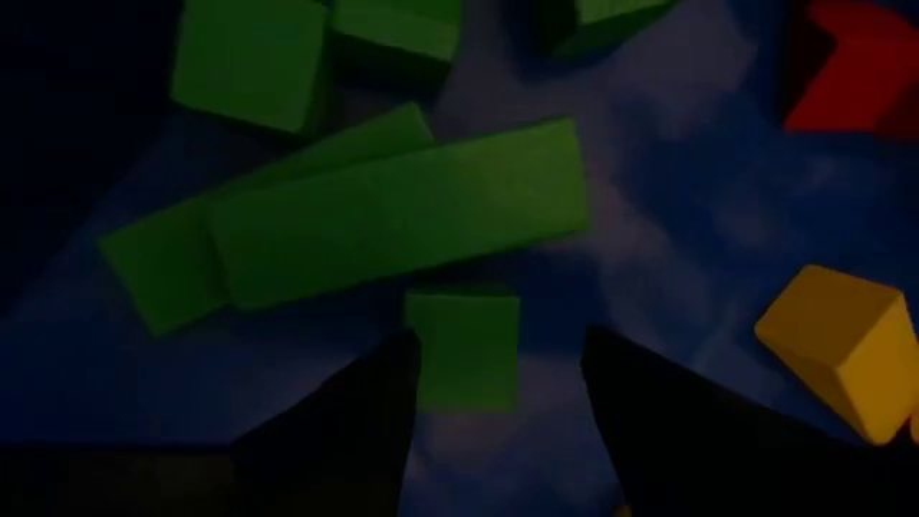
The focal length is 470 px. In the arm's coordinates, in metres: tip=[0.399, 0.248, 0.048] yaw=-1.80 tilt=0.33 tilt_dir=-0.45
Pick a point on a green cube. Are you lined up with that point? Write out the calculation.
Green cube: pixel (464, 318)
Where the gripper would land: (503, 340)
Gap right in the image ~ -0.010 m
Gap up in the image ~ 0.006 m
Image right, in the arm's axes = (cos(yaw), sin(yaw)) = (cos(-1.80), sin(-1.80)) = (-0.227, -0.974)
Image up, in the arm's axes = (-sin(yaw), cos(yaw)) = (0.974, -0.227)
Move = gap right * image right + gap up * image up = -0.010 * (-0.227, -0.974) + 0.006 * (0.974, -0.227) = (0.008, 0.008) m
Goal = tip + move = (0.399, 0.248) + (0.008, 0.008) = (0.407, 0.256) m
Distance to move = sqrt(0.008**2 + 0.008**2) = 0.011 m
Lined up (within 0.02 m)? 0.011 < 0.02, so yes
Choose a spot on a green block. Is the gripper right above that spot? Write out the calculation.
Green block: pixel (464, 200)
Where the gripper would land: (503, 340)
Gap right in the image ~ -0.010 m
Gap up in the image ~ 0.034 m
Image right, in the arm's axes = (cos(yaw), sin(yaw)) = (cos(-1.80), sin(-1.80)) = (-0.227, -0.974)
Image up, in the arm's axes = (-sin(yaw), cos(yaw)) = (0.974, -0.227)
Move = gap right * image right + gap up * image up = -0.010 * (-0.227, -0.974) + 0.034 * (0.974, -0.227) = (0.035, 0.002) m
Goal = tip + move = (0.399, 0.248) + (0.035, 0.002) = (0.434, 0.250) m
Distance to move = sqrt(0.035**2 + 0.002**2) = 0.035 m
Lined up (within 0.02 m)? 0.035 >= 0.02, so no
